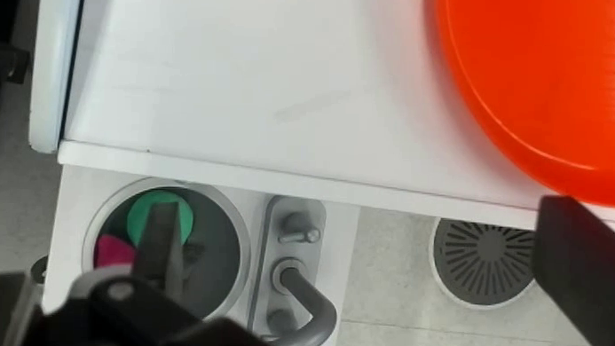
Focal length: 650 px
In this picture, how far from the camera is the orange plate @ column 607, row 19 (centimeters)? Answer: approximately 29.0 cm
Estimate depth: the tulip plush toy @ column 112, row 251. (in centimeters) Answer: approximately 63.3 cm
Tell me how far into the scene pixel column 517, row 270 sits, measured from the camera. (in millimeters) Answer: approximately 1245 mm
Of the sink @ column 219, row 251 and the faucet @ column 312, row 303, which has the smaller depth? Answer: the faucet
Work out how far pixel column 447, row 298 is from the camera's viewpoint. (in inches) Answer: approximately 48.5 in
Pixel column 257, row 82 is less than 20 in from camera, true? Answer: yep
